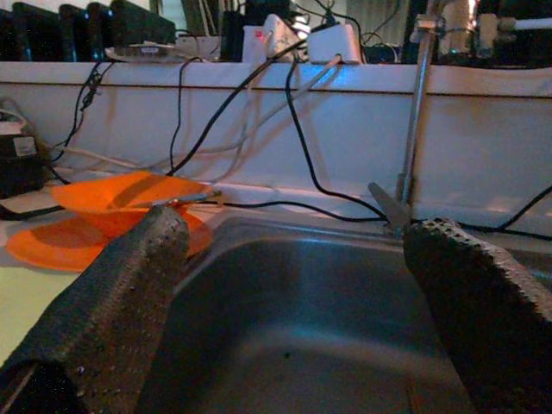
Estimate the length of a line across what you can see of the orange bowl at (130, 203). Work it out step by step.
Real size ≈ 16.5 cm
Opposite edges: (77, 213), (209, 189)
Size in the image = sqrt((209 - 77)^2 + (213 - 189)^2) = 134 px
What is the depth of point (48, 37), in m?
0.697
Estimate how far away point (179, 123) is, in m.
0.583
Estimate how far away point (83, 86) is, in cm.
61.9
